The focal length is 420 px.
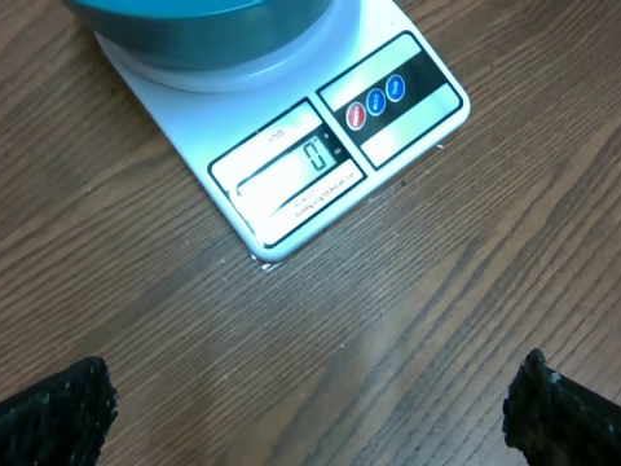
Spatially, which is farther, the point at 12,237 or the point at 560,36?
the point at 560,36

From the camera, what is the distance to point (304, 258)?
0.769ft

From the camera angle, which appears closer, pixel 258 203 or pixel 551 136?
pixel 258 203

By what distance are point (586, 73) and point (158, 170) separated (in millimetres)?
272

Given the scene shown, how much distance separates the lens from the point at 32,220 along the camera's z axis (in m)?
0.24

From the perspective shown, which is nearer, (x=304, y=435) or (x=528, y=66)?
(x=304, y=435)

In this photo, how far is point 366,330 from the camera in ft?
0.75

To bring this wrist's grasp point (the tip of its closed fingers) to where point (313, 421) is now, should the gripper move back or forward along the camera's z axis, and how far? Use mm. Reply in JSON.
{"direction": "forward", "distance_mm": 123}

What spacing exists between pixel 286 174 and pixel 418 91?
0.294 ft

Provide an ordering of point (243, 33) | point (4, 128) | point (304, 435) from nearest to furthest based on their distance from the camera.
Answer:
1. point (243, 33)
2. point (304, 435)
3. point (4, 128)

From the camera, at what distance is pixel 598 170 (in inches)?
9.76

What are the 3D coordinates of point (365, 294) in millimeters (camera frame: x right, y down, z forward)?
(30, 34, 231)

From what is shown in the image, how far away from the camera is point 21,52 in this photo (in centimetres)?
25.8

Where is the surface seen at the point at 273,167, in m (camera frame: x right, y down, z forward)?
(-0.019, -0.035, 0.225)

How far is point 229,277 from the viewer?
232 mm

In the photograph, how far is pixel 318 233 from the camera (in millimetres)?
238

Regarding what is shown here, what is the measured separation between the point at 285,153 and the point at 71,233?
0.13 m

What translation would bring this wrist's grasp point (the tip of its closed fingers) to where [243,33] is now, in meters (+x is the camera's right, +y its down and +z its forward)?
(-0.028, -0.114, 0.073)

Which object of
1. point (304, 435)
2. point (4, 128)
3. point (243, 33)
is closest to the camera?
point (243, 33)

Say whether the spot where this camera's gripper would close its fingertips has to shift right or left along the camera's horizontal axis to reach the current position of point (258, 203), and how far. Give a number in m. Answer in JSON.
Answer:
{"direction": "left", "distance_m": 0.029}

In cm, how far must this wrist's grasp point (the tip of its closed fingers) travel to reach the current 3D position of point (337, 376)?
13.5

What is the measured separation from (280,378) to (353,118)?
0.15 metres

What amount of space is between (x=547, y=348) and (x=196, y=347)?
192 millimetres

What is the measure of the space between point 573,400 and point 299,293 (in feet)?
0.54

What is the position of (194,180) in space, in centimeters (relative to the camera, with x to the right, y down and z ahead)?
(-6.6, -3.0, 24.3)

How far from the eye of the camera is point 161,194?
0.790 ft

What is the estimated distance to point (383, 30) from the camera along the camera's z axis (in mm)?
239
